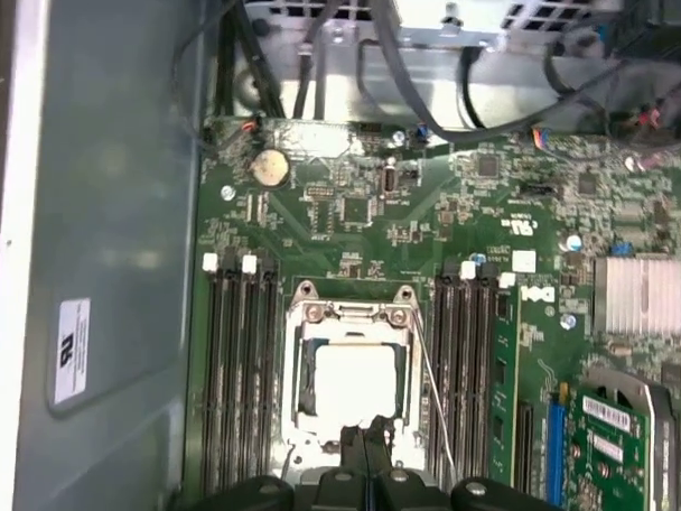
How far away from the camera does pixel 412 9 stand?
0.17 m

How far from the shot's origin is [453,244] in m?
0.25

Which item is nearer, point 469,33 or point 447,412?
point 469,33

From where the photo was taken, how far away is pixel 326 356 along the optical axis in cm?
23.9

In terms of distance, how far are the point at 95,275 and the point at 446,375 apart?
182 mm

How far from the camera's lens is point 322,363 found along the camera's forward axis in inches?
9.39

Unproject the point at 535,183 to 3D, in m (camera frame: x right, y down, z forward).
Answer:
(0.112, -0.041, 0.255)

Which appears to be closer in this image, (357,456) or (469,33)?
(357,456)

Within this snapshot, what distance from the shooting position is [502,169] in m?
0.26

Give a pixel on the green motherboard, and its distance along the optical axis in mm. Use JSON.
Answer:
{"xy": [348, 204], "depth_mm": 253}

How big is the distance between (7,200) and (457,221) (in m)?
0.21

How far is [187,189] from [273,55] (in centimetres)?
10.3

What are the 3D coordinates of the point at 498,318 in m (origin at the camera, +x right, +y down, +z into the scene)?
(0.086, 0.034, 0.240)

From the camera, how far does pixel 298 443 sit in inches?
9.49

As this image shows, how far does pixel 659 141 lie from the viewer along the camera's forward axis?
0.846ft

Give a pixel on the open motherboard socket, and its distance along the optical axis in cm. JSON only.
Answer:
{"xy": [304, 315], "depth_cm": 24.3}

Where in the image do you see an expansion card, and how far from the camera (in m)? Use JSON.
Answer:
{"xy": [617, 440], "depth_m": 0.195}

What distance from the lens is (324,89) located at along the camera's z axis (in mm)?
271

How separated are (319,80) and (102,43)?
0.477 feet

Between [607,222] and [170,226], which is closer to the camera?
[170,226]

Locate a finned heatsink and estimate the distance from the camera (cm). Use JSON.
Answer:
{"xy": [645, 296], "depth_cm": 24.3}
